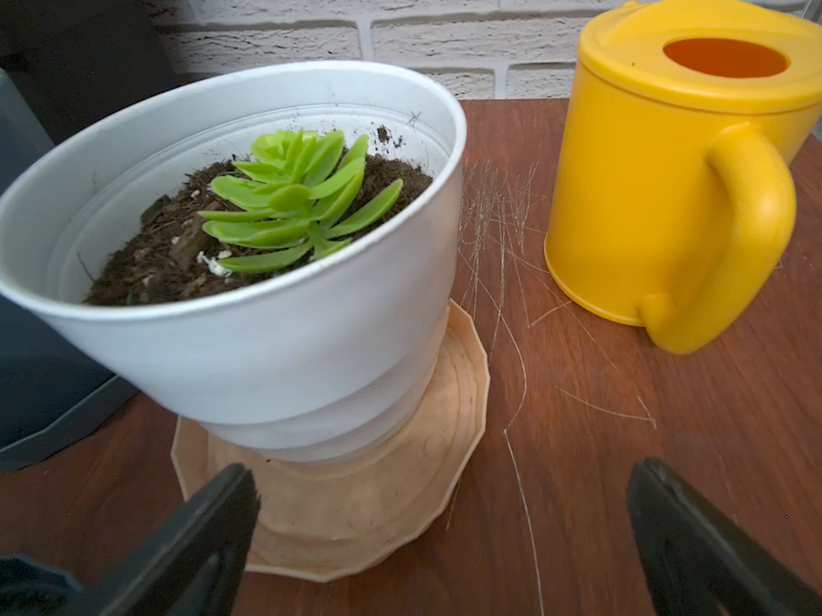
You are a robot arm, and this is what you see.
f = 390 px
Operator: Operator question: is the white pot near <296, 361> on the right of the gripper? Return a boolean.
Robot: False
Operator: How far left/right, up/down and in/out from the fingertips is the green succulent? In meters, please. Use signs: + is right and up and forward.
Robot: (-0.045, 0.054, 0.048)
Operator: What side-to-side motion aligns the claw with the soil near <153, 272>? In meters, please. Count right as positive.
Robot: -0.088
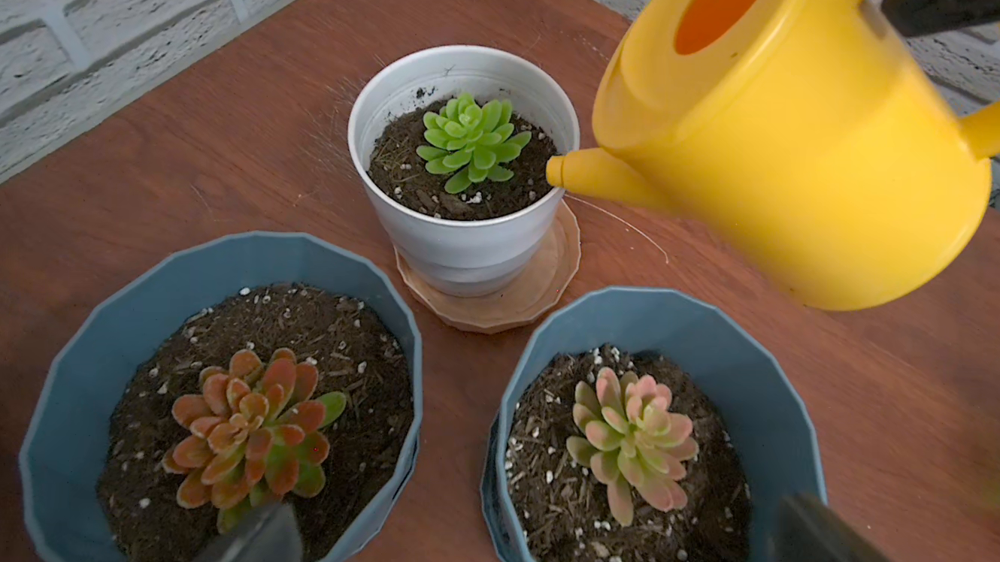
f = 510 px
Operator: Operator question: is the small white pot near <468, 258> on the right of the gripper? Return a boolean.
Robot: False
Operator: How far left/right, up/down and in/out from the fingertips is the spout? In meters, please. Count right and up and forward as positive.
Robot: (0.020, 0.019, 0.115)
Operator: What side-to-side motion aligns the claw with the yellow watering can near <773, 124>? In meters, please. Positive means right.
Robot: 0.062
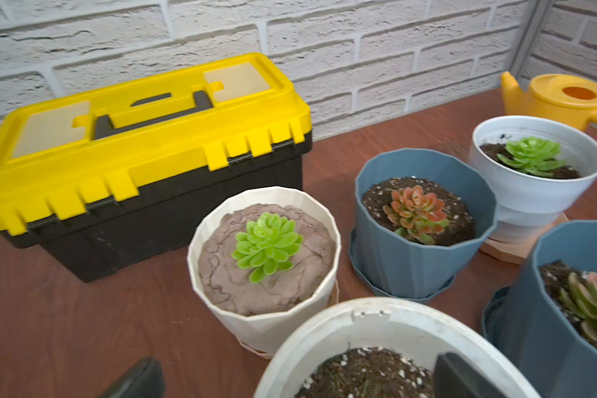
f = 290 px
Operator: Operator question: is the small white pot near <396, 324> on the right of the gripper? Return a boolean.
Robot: True
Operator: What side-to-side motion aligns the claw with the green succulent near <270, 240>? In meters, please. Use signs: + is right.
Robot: -0.027
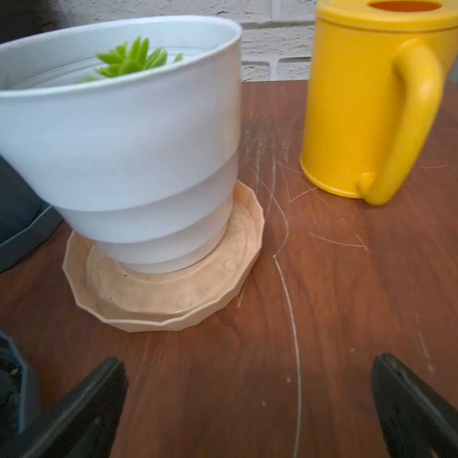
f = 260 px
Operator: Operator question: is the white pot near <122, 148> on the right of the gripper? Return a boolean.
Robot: False
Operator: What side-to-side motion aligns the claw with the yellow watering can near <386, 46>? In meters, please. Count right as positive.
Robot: 0.075
